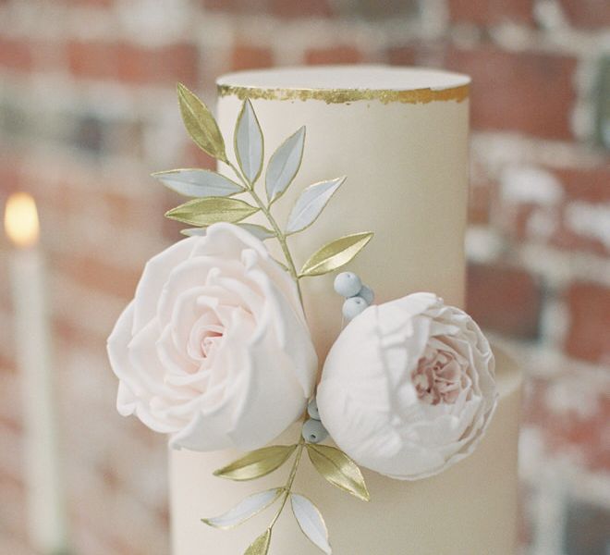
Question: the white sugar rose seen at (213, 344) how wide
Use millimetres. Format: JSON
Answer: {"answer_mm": 105}

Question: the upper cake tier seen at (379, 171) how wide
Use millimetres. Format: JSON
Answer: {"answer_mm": 116}

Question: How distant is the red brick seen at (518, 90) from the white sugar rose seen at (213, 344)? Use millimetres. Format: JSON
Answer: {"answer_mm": 346}

